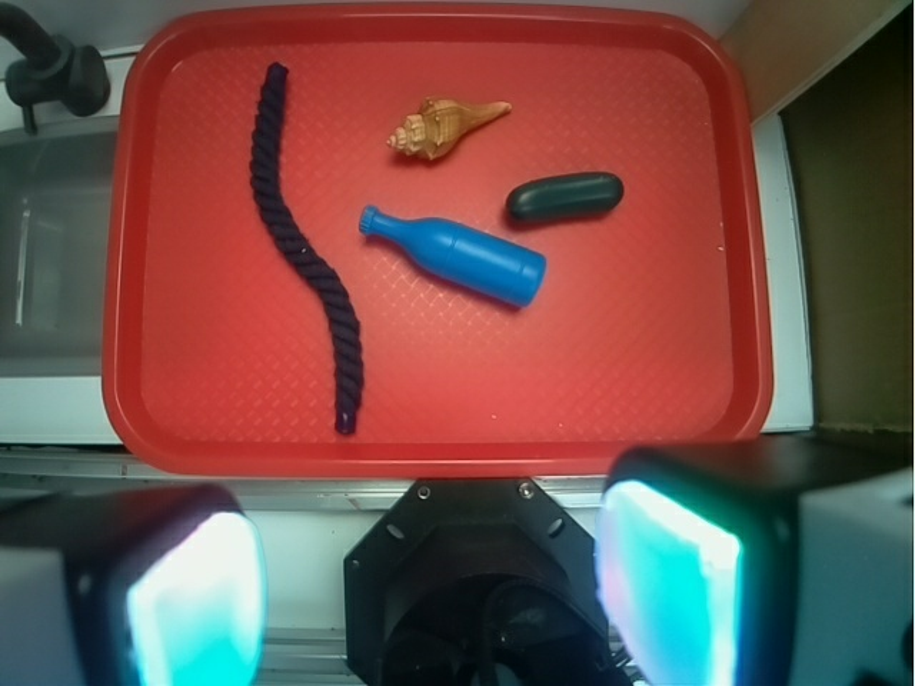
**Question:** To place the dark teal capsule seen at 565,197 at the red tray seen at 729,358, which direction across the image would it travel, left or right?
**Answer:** right

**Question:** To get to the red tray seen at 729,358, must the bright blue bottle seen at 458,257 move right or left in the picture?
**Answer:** right

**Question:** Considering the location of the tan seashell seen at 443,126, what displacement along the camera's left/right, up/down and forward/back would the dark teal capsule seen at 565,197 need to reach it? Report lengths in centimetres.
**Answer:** 7.3 left; 3.9 up; 0.9 back

